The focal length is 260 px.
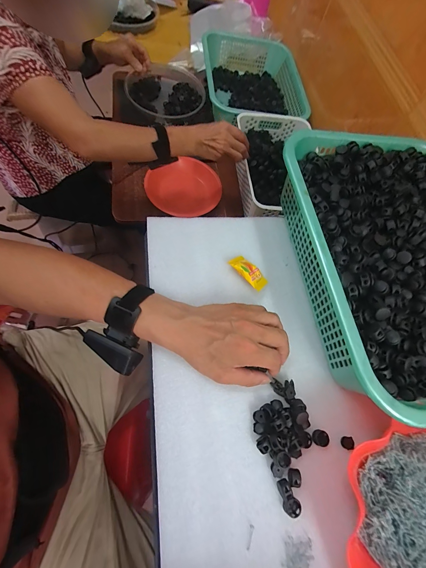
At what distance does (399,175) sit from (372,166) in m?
0.049

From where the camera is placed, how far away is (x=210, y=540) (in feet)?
0.846

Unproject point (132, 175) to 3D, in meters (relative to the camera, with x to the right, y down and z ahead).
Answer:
(-0.212, -0.285, 0.689)

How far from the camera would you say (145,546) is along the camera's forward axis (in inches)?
16.23

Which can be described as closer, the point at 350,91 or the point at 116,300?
the point at 116,300

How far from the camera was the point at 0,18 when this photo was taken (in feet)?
1.472

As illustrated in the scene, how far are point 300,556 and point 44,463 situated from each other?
0.326 metres

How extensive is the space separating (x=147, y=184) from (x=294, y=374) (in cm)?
59.1

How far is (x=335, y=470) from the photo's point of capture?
0.297 m

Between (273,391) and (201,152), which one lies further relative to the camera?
(201,152)

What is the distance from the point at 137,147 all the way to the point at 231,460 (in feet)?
1.805

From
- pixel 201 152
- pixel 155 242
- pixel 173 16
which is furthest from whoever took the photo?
pixel 173 16

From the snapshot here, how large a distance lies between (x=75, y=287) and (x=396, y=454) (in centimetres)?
40.7

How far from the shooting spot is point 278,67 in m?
0.938

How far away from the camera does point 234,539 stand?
261mm

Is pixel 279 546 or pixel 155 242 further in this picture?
pixel 155 242

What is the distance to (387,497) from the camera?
0.277 m

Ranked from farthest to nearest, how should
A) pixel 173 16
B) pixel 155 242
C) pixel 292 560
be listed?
1. pixel 173 16
2. pixel 155 242
3. pixel 292 560

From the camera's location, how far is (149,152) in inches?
21.02

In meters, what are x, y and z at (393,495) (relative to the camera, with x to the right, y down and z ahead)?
(0.191, 0.224, 0.277)

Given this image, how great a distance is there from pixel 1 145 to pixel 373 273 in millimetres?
841

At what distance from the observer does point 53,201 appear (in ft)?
2.550

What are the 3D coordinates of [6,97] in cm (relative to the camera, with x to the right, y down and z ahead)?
(-39.5, -35.6, 50.0)
